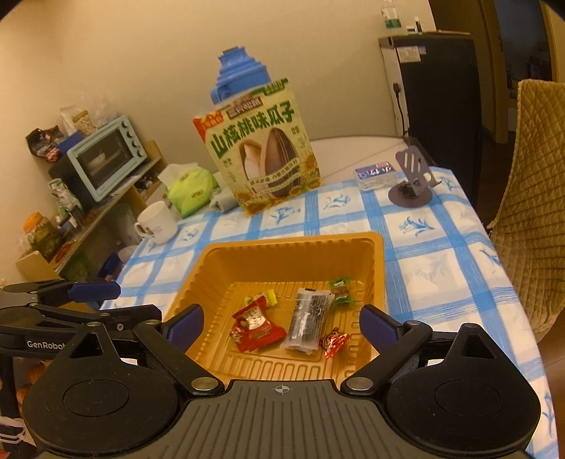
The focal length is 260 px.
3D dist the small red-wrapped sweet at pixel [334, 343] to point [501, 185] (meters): 2.027
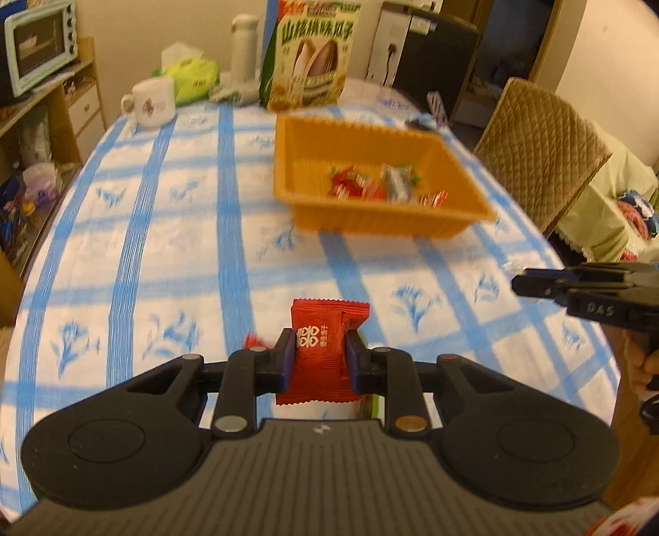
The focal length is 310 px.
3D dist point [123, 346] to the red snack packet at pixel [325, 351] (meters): 0.212
